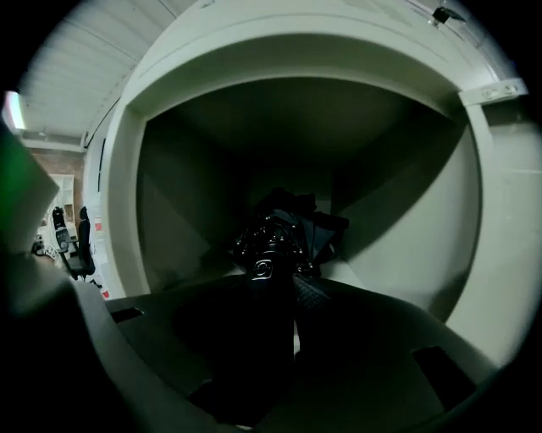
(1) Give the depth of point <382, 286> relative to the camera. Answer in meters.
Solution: Around 0.118 m.
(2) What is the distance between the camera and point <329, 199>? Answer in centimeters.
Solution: Around 39.7 cm.
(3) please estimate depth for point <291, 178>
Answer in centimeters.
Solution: Around 40.7 cm.
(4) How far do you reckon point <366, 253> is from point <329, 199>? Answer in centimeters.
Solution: Around 25.3 cm.
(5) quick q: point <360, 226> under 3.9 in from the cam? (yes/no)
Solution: No.
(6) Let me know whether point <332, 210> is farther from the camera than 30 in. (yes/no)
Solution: No.
